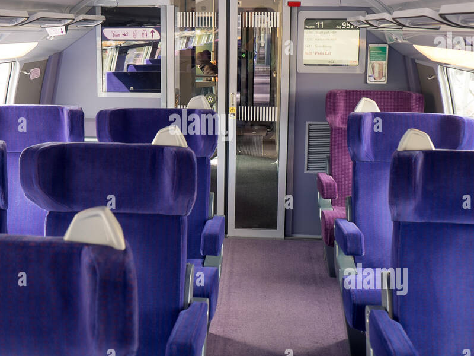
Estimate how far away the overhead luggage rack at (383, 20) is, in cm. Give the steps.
Opposite edges: (364, 16), (402, 27)
True span ~ 31.3 cm
Span in the image = sqrt((402 - 364)**2 + (27 - 16)**2) = 40 px
Focal length ~ 550 px
Depth = focal length * true span / span in the image = 550 * 31.3 / 40 = 430.4 cm
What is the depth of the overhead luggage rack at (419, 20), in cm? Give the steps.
Opposite edges: (394, 21), (453, 25)
True span ~ 35.6 cm
Span in the image = sqrt((453 - 394)**2 + (25 - 21)**2) = 59 px
Depth = focal length * true span / span in the image = 550 * 35.6 / 59 = 331.9 cm
